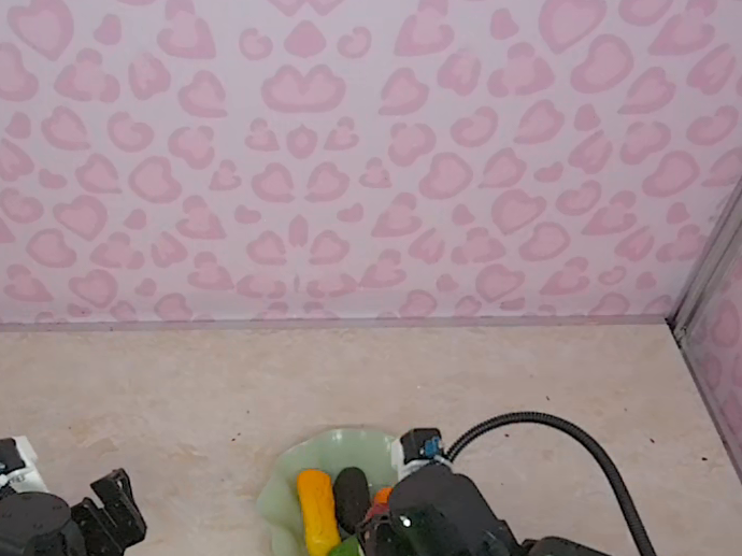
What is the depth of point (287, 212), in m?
1.118
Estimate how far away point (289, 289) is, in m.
1.221
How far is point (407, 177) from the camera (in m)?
1.076
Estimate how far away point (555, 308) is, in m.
1.264
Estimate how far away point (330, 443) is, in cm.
102.3
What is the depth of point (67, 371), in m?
1.200
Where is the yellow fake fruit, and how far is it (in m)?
(322, 527), 0.959 m
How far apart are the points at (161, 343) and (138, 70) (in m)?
0.406
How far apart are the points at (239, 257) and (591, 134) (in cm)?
49.6
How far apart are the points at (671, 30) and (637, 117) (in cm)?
11.1
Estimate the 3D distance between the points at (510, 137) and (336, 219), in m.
0.251
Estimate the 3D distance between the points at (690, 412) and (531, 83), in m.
0.512
